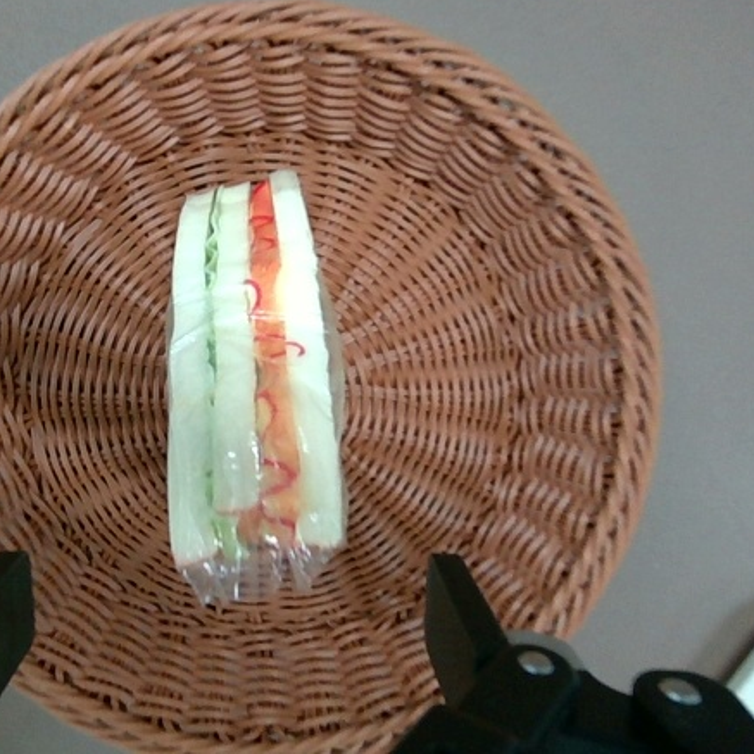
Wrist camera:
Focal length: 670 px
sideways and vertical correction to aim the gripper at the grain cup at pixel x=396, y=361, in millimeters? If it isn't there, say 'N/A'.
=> N/A
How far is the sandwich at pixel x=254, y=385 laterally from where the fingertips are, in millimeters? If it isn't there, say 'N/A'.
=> right by 4
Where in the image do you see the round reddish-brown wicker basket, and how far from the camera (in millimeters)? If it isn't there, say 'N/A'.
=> x=504, y=270, 284 mm
